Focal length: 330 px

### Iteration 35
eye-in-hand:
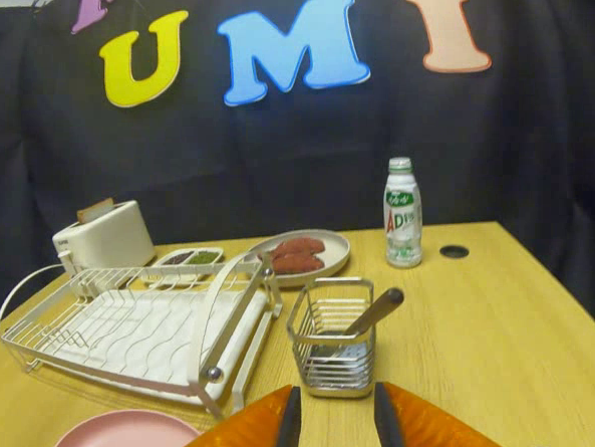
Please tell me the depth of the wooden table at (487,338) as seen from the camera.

Approximately 299 millimetres


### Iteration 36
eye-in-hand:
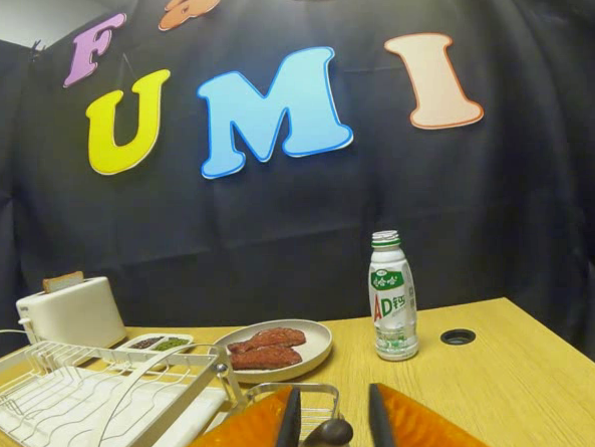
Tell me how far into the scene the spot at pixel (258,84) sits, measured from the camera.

Approximately 673 millimetres

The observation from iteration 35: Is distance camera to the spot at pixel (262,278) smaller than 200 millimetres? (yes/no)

No

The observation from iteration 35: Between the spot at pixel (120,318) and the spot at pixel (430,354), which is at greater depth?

The spot at pixel (120,318)

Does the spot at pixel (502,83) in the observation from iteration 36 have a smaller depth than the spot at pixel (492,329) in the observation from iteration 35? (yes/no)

No

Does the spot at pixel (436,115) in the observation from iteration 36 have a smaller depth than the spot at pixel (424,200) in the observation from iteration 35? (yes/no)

Yes

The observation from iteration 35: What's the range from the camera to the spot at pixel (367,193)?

Approximately 702 millimetres

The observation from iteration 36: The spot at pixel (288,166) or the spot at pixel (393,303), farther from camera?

The spot at pixel (288,166)

